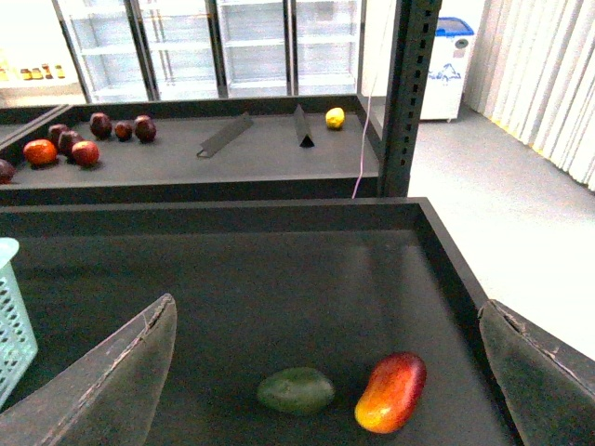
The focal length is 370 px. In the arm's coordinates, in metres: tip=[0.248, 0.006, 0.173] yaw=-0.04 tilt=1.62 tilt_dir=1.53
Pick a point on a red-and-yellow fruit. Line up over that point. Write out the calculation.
Red-and-yellow fruit: at (391, 391)
Where the gripper would land: below the picture
Offset right in the picture ≈ 0.096 m
Offset up in the picture ≈ 0.233 m
Picture right, in the arm's axes = (cos(yaw), sin(yaw)) = (cos(-0.04), sin(-0.04)) = (0.999, -0.040)
Picture up, in the arm's axes = (-sin(yaw), cos(yaw)) = (0.040, 0.999)
Move = offset right × picture right + offset up × picture up = 0.096 × (0.999, -0.040) + 0.233 × (0.040, 0.999) = (0.105, 0.229) m
New position = tip + move = (0.248, 0.006) + (0.105, 0.229) = (0.353, 0.235) m
Distance to move = √(0.105² + 0.229²) = 0.252 m
Lined up to begin with (within 0.02 m)? 0.252 ≥ 0.02, so no
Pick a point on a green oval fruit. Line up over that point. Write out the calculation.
Green oval fruit: at (296, 391)
Where the gripper would land: below the picture
Offset right in the picture ≈ -0.023 m
Offset up in the picture ≈ 0.241 m
Picture right, in the arm's axes = (cos(yaw), sin(yaw)) = (cos(-0.04), sin(-0.04)) = (0.999, -0.040)
Picture up, in the arm's axes = (-sin(yaw), cos(yaw)) = (0.040, 0.999)
Move = offset right × picture right + offset up × picture up = -0.023 × (0.999, -0.040) + 0.241 × (0.040, 0.999) = (-0.013, 0.242) m
New position = tip + move = (0.248, 0.006) + (-0.013, 0.242) = (0.235, 0.248) m
Distance to move = √((-0.013)² + 0.242²) = 0.242 m
Lined up to begin with (within 0.02 m)? 0.242 ≥ 0.02, so no
